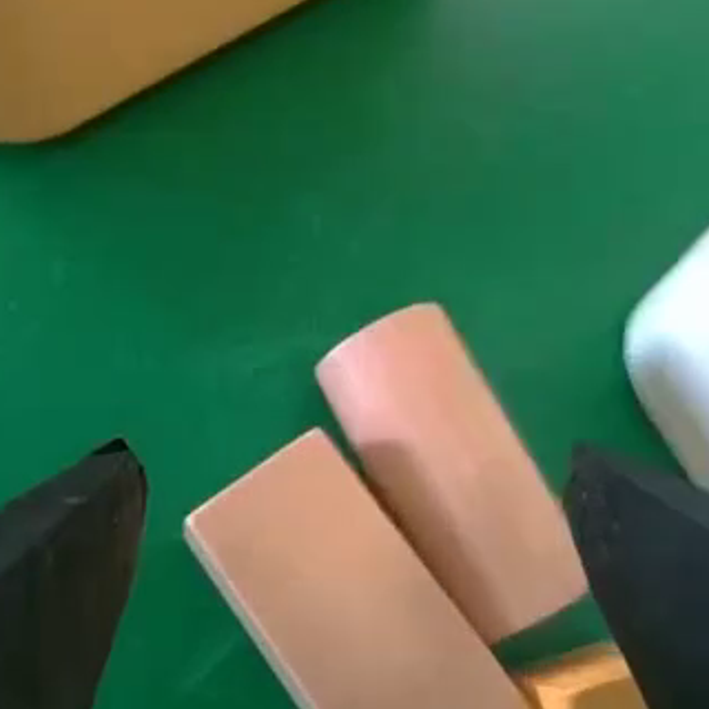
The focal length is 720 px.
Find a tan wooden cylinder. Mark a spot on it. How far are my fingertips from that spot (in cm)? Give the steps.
Where the fingertips would meet: pixel (362, 474), depth ≈ 11.0 cm
Tan wooden cylinder: pixel (473, 506), depth ≈ 16.1 cm
Forward = object depth − fingertip depth = 16.1 − 11.0 = 5.1 cm
Right of the fingertips ≈ 2.9 cm
Down from the fingertips ≈ 1.6 cm
Total distance = √(forward² + right² + down²) = √(5.1² + 2.9² + 1.6²) = 6.1 cm
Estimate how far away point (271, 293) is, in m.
0.21
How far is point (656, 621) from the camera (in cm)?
8.5
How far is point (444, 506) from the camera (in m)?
0.16
